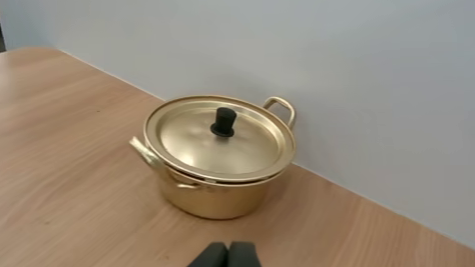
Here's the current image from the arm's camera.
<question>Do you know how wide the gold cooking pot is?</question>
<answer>~15.7 centimetres</answer>
